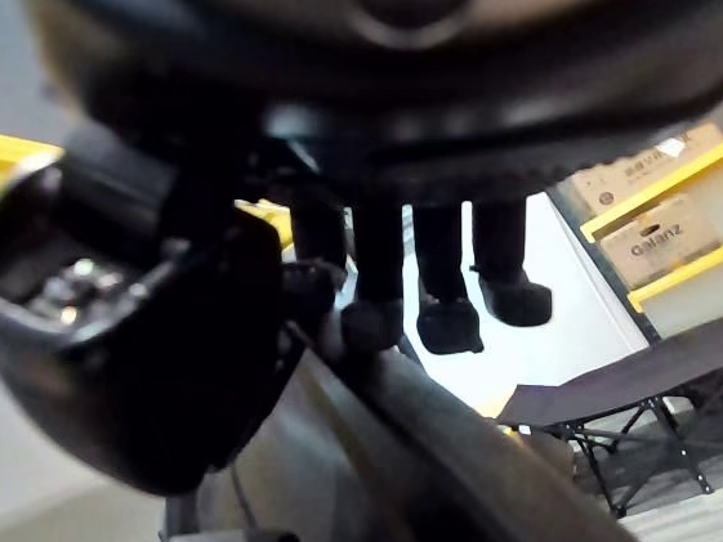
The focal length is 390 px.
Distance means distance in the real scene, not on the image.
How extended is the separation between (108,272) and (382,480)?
0.061 meters

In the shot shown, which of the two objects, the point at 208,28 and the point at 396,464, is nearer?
the point at 208,28

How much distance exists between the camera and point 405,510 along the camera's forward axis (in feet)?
0.233

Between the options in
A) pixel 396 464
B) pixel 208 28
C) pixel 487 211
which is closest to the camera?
pixel 208 28

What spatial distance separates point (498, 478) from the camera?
0.226 feet

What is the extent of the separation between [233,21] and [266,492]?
0.365ft

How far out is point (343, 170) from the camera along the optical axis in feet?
0.207

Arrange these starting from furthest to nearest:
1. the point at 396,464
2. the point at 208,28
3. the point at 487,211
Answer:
the point at 487,211 → the point at 396,464 → the point at 208,28

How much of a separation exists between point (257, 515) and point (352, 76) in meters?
0.120

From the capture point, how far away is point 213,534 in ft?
0.321

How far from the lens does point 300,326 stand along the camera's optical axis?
0.106 meters

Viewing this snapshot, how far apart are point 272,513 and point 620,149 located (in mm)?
116

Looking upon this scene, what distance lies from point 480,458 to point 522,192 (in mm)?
53

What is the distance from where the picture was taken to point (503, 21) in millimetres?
47

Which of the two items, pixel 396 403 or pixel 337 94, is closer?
pixel 337 94

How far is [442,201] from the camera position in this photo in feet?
0.255

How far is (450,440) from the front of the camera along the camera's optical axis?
76 millimetres

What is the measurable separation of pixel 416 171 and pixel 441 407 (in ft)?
0.177

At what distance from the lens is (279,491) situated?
0.103m

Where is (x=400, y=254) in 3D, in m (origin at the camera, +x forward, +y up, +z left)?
(0.109, 0.004, -0.011)

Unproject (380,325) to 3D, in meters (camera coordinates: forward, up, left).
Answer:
(0.104, -0.015, -0.005)

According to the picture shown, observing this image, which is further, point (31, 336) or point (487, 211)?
point (487, 211)

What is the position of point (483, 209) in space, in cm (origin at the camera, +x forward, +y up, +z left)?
(10.8, 1.7, -3.4)
